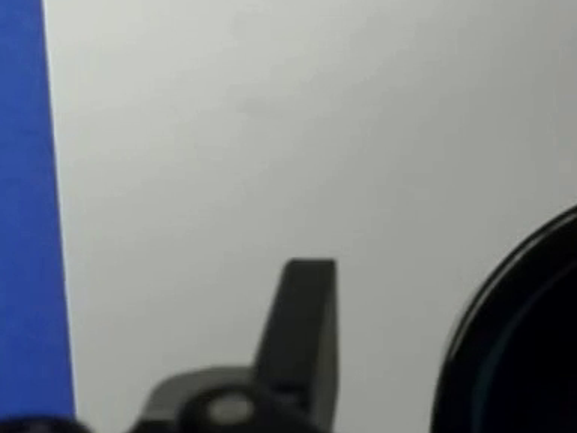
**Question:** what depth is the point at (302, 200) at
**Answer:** 0.31 metres

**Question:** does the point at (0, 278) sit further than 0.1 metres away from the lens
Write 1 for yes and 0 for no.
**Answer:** 1

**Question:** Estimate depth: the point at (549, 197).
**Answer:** 0.30 metres

